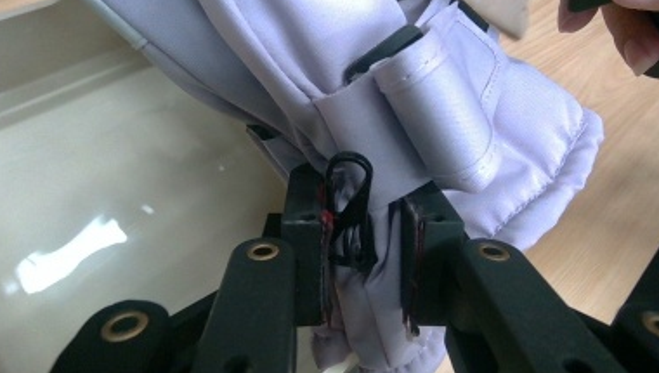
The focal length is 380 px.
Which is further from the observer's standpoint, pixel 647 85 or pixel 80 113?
pixel 647 85

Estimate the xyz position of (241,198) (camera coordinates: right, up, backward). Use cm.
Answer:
(-5.9, -0.8, -25.1)

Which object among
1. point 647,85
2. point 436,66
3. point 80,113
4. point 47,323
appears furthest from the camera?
point 647,85

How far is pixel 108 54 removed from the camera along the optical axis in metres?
0.26

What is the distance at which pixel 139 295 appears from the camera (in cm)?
21.3

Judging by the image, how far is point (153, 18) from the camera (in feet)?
0.26

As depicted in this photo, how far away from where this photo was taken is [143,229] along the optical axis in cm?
22.7

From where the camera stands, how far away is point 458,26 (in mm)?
111

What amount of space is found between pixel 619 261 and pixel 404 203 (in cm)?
31.8

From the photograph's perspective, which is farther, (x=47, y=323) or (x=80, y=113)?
(x=80, y=113)

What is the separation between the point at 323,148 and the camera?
8.7cm

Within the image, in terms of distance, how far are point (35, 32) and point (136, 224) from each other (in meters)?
0.13

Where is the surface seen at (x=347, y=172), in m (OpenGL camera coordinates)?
(0.004, 0.003, -0.087)

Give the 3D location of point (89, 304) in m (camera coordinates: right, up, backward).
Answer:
(-0.133, -0.066, -0.206)

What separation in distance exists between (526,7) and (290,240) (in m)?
0.46

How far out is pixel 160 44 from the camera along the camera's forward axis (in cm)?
8.2

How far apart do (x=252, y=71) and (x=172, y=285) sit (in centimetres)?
17.8

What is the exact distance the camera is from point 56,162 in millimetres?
229

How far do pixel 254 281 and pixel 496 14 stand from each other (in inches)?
16.93

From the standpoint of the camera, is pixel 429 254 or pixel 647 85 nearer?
pixel 429 254

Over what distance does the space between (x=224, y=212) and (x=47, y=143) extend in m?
0.12

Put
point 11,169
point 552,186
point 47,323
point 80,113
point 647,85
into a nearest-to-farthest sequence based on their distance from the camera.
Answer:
point 552,186, point 47,323, point 11,169, point 80,113, point 647,85

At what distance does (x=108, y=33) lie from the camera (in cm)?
25.2
